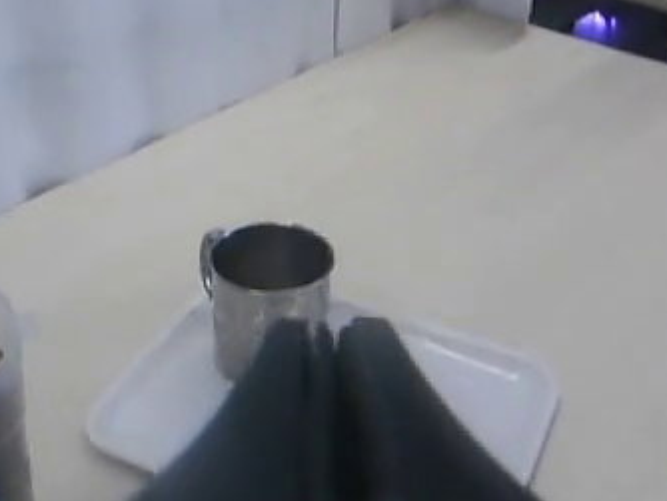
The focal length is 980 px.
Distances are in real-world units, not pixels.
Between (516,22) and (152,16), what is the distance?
492 mm

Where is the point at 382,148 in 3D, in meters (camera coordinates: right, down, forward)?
(0.046, -0.096, 0.918)

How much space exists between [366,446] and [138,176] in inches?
31.87

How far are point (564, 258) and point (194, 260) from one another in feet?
0.94

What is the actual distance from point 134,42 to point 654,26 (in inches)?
26.84

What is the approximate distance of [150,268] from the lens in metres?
0.76

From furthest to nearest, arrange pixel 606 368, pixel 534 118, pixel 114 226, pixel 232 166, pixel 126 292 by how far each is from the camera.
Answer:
pixel 534 118 → pixel 232 166 → pixel 114 226 → pixel 126 292 → pixel 606 368

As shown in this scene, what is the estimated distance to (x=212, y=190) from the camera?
2.810 feet

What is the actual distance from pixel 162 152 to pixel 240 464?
85.0 cm

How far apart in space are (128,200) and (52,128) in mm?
89

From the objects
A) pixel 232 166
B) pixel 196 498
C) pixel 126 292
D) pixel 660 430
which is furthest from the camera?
pixel 232 166

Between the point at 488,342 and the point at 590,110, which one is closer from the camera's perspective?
the point at 488,342

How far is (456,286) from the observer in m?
0.74

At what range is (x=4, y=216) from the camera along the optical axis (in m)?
0.82

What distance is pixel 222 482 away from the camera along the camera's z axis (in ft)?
0.26

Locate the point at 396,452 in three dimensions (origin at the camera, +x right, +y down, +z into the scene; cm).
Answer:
(0.5, 1.7, 8.7)

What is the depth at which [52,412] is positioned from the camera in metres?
0.63

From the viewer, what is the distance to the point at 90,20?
0.82m

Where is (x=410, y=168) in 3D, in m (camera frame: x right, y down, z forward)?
(0.070, -0.074, 0.886)

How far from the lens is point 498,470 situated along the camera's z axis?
0.09 metres

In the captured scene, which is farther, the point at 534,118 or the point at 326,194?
the point at 534,118

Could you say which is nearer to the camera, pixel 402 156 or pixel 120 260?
pixel 120 260

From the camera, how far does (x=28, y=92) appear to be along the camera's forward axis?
2.632 ft
